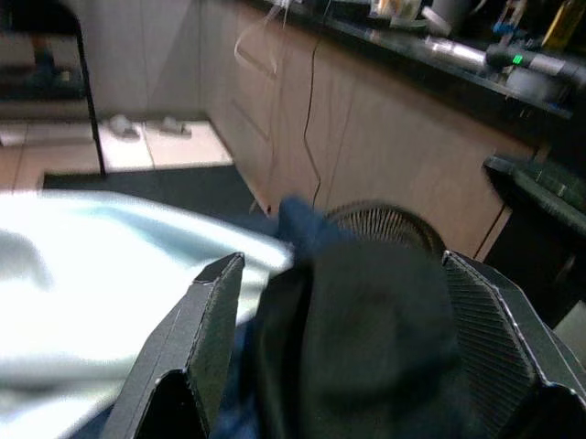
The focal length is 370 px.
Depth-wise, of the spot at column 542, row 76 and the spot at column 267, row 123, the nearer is the spot at column 542, row 76.
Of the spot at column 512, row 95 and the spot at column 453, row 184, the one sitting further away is the spot at column 453, row 184.
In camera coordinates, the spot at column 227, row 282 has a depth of 9.3 cm.
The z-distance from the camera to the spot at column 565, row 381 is 6.5 cm.
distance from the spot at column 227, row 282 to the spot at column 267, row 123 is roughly 129.7 cm
